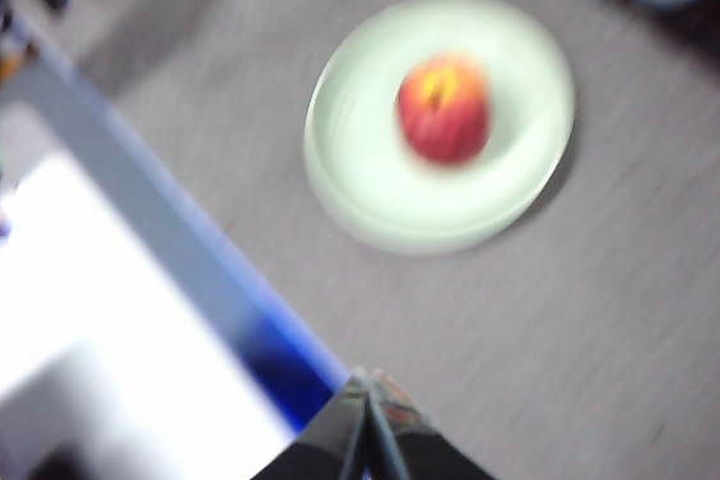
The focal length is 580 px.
Not the length, the width: how wide is the plate located at <372, 178>?
0.201 meters
Please tell me the depth of the apple located at <442, 107> as seen from the camera.
0.396 meters.
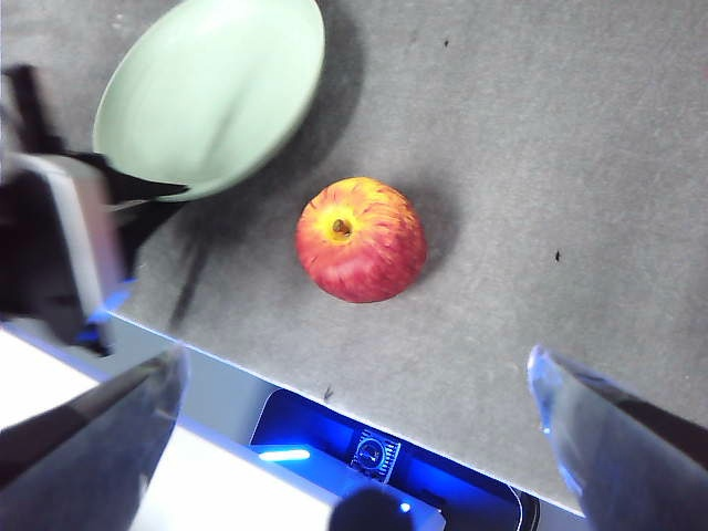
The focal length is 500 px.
Please tell me the depth of the apple located at <361, 239> as seen from the camera.
0.260 meters.
